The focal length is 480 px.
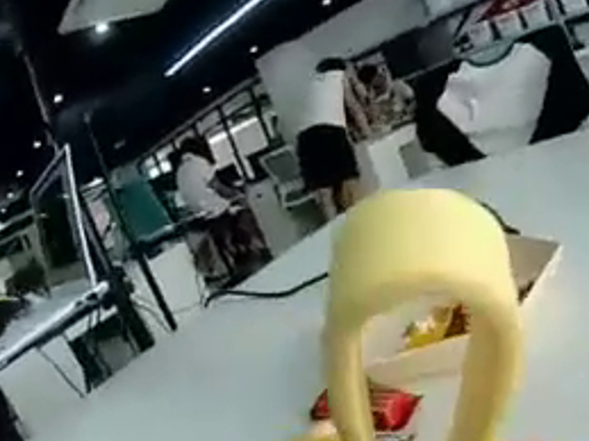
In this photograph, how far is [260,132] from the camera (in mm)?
6187

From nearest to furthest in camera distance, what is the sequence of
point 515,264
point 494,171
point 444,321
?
1. point 444,321
2. point 515,264
3. point 494,171

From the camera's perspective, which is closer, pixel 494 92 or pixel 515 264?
pixel 515 264

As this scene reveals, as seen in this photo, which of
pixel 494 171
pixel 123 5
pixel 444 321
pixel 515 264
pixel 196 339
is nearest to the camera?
pixel 444 321

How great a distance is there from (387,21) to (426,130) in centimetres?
457.0

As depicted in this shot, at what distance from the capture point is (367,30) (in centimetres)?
539.1

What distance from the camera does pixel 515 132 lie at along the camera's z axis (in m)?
1.02

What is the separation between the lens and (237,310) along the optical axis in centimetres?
71.9

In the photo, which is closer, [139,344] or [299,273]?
[299,273]

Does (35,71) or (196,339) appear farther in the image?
(35,71)

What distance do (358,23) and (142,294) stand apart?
14.895 ft

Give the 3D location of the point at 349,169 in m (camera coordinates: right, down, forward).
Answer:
(0.391, -0.372, 3.453)

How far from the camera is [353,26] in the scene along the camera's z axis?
5486 mm

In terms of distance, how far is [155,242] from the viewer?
6.621 feet

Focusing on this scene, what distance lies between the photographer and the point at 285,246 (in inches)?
174.16

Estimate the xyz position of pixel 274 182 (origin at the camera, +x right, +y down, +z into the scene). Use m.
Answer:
(-0.187, -0.331, 4.263)

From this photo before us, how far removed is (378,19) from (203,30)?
2052 mm

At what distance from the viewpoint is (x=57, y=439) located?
510 millimetres

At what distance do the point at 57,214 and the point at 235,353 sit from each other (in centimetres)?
50.1

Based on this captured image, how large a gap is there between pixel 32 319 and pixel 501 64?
1179 mm

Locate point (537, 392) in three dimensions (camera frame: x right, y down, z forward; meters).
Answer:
(0.136, 0.101, 0.237)

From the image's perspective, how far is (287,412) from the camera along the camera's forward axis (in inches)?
14.13

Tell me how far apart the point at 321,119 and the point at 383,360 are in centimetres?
334.0
